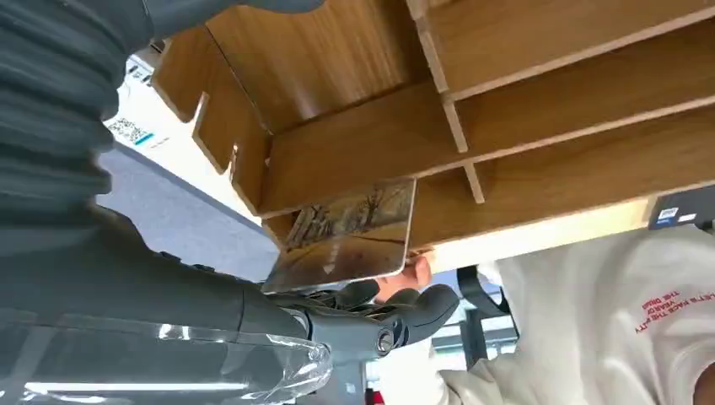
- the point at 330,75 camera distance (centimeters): 18.1
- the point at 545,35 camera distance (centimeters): 12.2
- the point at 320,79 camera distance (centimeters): 18.2
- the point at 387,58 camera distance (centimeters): 17.3
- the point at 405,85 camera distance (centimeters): 18.0
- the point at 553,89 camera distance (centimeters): 14.2
